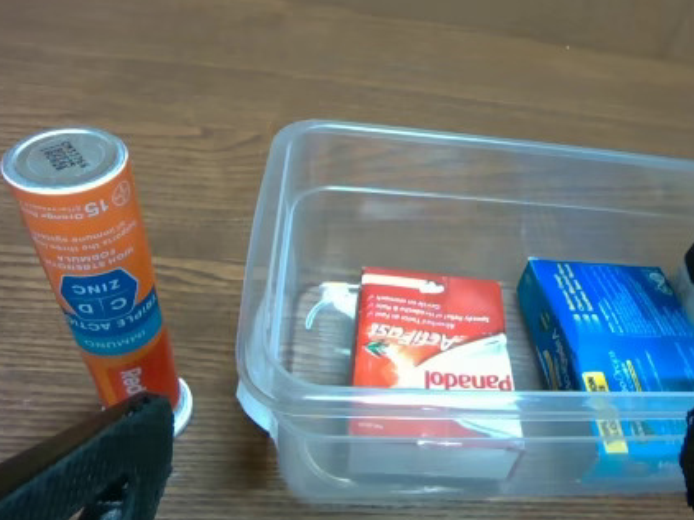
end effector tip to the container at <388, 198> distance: 6.9 inches
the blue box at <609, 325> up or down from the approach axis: Down
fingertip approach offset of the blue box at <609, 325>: 5.6 inches
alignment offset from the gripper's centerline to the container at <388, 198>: Left by 0.7 inches, then down by 1.0 inches
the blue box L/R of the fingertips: Right
